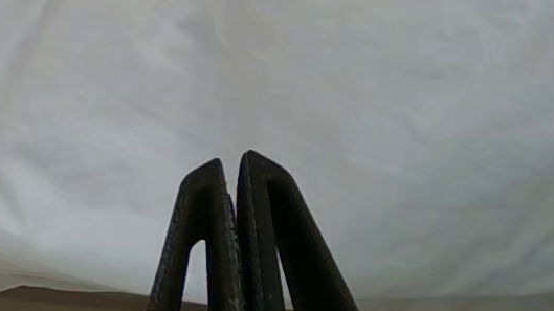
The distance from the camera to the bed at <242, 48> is 37.8 cm.
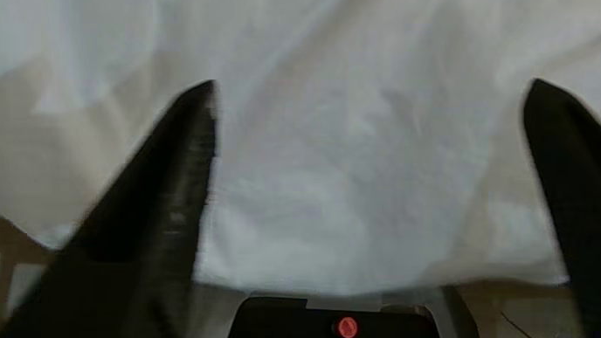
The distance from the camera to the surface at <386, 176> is 38.3 cm.
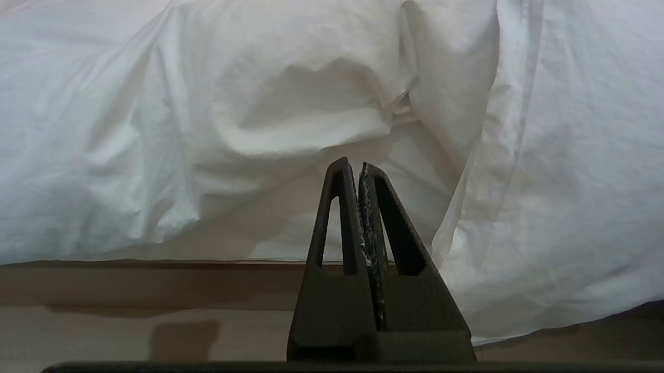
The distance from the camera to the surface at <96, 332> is 77.1 cm.
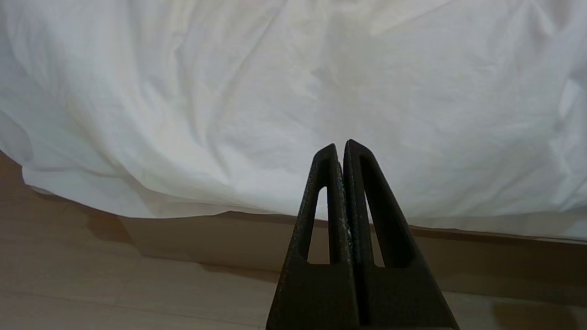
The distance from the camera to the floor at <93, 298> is 83.1 cm.
